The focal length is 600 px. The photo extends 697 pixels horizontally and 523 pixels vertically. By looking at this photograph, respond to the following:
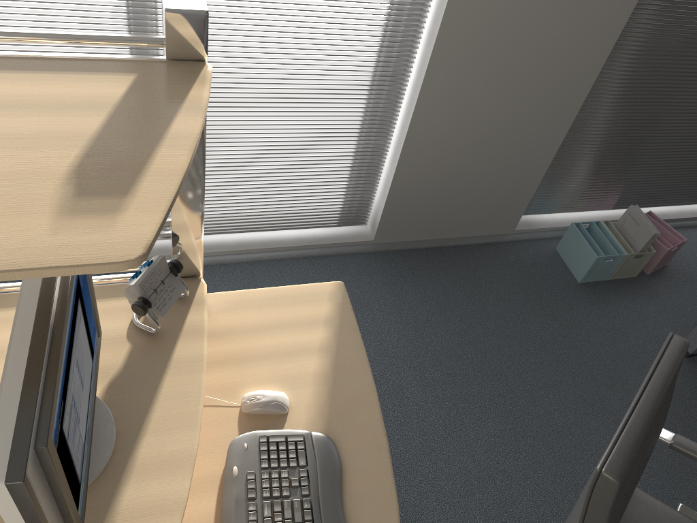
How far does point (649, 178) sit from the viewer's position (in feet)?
10.8

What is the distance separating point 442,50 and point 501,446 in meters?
1.52

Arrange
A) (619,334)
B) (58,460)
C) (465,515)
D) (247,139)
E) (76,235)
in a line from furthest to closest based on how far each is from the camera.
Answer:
(619,334)
(247,139)
(465,515)
(58,460)
(76,235)

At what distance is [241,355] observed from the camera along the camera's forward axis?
1548mm

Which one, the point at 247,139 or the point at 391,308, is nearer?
the point at 247,139

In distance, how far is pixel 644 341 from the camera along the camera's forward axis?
113 inches

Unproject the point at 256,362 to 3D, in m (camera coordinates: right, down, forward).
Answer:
(-0.24, 0.26, 1.54)

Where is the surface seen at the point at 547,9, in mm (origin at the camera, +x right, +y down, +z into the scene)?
(733, -926, 2224)

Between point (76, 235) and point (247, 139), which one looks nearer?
point (76, 235)

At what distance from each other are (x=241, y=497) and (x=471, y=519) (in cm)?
115

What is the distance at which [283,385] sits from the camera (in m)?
1.51

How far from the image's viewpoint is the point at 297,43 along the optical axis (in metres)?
2.11

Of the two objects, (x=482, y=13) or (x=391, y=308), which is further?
(x=391, y=308)

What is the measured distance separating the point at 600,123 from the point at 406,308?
128cm

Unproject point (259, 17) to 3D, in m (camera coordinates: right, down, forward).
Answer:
(-0.30, -0.81, 2.01)

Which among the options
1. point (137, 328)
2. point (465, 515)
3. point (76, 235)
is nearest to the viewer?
point (76, 235)

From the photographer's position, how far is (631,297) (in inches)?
121

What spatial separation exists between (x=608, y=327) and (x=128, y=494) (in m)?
2.44

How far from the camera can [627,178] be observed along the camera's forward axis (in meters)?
3.24

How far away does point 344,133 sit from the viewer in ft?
8.15

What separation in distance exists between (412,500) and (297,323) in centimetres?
91

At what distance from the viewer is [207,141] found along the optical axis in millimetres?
2317

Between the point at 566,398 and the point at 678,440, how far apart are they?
94cm
